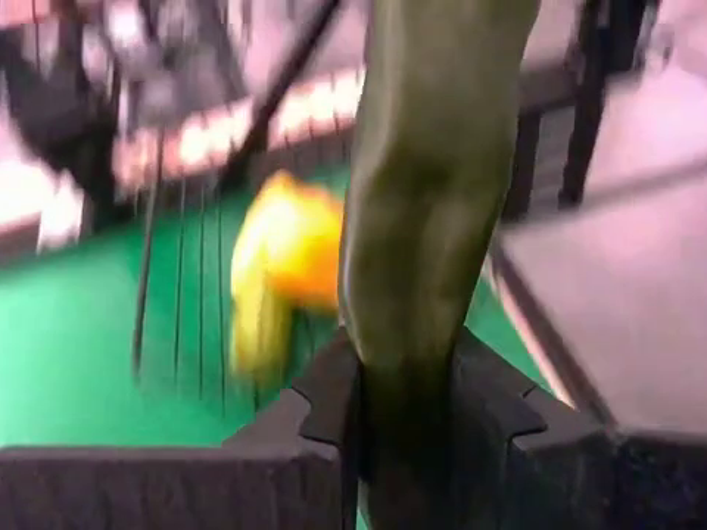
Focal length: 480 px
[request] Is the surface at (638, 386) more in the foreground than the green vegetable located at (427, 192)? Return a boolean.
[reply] false
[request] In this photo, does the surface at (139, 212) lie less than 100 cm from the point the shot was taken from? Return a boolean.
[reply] true
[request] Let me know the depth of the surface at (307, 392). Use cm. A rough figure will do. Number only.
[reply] 7
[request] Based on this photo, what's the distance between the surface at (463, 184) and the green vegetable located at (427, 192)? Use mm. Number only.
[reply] 6
